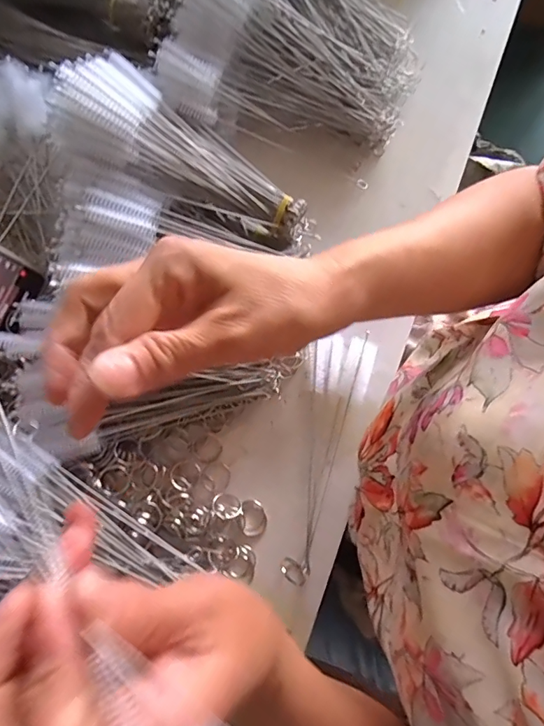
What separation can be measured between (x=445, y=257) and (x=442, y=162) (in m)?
0.26

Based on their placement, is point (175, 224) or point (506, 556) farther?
point (175, 224)

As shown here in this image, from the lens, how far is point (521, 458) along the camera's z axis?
20.3 centimetres

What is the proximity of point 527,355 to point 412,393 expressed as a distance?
0.10 m

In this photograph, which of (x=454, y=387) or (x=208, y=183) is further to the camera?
(x=208, y=183)

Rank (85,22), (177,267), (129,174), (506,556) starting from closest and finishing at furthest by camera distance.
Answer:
(177,267), (506,556), (129,174), (85,22)

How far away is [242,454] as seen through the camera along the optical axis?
400mm

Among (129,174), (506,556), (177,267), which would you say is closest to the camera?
(177,267)

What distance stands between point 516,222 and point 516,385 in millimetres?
112

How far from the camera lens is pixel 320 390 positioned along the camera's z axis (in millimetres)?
389

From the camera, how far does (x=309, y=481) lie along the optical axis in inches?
15.52

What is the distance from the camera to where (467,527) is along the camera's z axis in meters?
0.23

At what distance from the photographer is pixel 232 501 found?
0.39 m

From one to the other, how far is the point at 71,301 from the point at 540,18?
1.71 metres

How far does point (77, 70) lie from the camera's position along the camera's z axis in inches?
12.60

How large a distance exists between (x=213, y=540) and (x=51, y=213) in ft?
1.03

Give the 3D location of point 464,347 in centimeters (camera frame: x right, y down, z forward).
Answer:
(13.1, -1.1, 31.2)

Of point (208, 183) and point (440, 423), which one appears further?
point (208, 183)

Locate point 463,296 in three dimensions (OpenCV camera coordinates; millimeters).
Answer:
(121, -42, 291)

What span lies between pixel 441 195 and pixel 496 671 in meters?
0.39

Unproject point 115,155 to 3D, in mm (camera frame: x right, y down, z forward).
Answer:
(-118, -156, 348)

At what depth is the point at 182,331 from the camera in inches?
7.01

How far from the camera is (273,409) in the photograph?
1.326 feet
